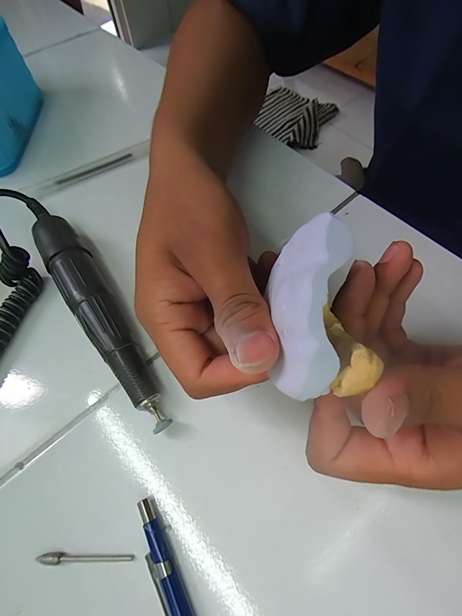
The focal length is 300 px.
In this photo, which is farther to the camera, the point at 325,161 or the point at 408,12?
the point at 325,161

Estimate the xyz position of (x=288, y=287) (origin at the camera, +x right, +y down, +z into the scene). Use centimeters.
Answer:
(2.2, -0.8, 11.2)

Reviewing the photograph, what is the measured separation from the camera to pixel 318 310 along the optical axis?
9.9 cm

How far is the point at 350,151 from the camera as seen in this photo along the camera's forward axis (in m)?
1.54

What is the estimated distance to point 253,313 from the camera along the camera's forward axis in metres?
0.12

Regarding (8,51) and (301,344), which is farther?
(8,51)

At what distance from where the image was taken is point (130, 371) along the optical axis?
0.551 ft

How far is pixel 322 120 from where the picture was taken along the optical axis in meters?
1.49

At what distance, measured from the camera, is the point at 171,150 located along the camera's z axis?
16.0 centimetres

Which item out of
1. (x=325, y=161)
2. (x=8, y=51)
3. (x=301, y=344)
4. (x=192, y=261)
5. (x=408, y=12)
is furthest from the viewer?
(x=325, y=161)

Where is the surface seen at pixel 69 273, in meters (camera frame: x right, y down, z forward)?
(-0.100, -0.021, 0.185)

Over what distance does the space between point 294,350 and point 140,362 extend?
0.338ft

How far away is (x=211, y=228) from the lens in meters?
0.13

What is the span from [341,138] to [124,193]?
5.255ft

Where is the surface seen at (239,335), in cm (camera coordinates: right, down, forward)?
(0.3, 1.1, 11.6)

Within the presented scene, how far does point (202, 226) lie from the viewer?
0.13 m

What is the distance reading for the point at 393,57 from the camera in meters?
0.22

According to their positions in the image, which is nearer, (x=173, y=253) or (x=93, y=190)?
(x=173, y=253)

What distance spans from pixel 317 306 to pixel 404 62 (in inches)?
9.39

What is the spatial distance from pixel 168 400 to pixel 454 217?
30.5 cm

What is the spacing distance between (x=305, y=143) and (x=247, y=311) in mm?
1571

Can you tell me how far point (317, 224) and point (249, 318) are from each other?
4.3cm

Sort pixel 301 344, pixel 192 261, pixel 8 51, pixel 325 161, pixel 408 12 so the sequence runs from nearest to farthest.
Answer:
pixel 301 344 < pixel 192 261 < pixel 408 12 < pixel 8 51 < pixel 325 161
